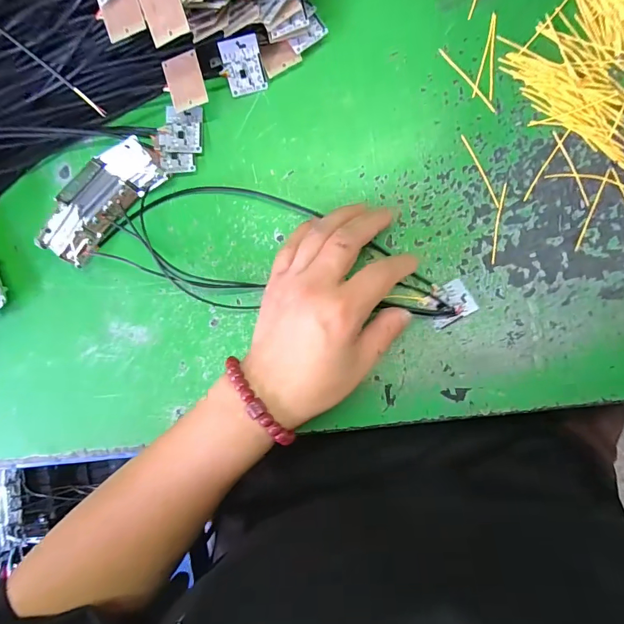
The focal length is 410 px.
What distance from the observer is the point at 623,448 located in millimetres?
929

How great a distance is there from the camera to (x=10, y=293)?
30.7cm

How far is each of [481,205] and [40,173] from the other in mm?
316

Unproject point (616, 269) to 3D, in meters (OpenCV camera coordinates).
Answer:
(0.200, -0.028, 0.271)

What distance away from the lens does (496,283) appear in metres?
0.279

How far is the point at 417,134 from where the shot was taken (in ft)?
0.903

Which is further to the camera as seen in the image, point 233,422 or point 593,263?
point 593,263

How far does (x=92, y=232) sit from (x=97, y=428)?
149mm

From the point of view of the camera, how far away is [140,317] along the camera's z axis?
0.306 m

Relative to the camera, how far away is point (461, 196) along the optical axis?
0.275 m

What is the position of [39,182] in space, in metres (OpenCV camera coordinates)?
(-0.201, -0.096, 0.304)

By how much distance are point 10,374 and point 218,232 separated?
19.6 centimetres

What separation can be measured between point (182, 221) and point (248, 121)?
83 mm

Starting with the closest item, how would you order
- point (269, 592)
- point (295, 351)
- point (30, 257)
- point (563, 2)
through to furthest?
point (269, 592) → point (295, 351) → point (563, 2) → point (30, 257)

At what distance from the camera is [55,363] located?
316 millimetres

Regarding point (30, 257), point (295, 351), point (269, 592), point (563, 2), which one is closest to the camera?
point (269, 592)

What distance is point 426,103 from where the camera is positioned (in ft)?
0.895

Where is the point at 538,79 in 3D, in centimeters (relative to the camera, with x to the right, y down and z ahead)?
(14.5, -14.9, 26.4)

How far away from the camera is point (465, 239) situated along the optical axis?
0.277 meters

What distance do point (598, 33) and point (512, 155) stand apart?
90 mm

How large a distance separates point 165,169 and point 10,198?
12.6cm

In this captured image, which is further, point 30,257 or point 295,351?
point 30,257

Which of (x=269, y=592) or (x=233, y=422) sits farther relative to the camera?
(x=233, y=422)
